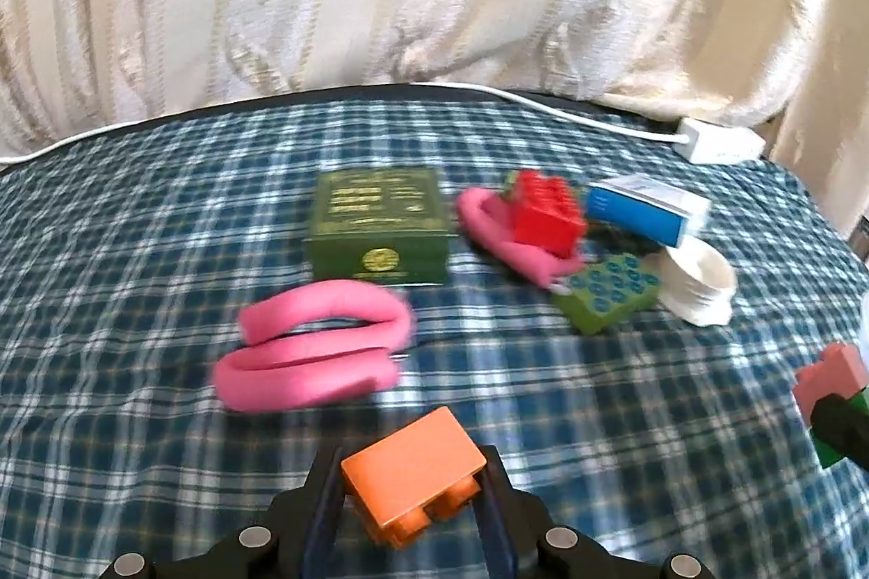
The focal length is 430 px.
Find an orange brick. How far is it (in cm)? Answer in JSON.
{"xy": [417, 473], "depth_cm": 9.8}
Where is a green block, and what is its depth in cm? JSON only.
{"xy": [610, 288], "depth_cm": 19.4}
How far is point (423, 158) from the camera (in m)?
0.29
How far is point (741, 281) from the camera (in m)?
0.23
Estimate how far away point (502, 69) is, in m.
0.37
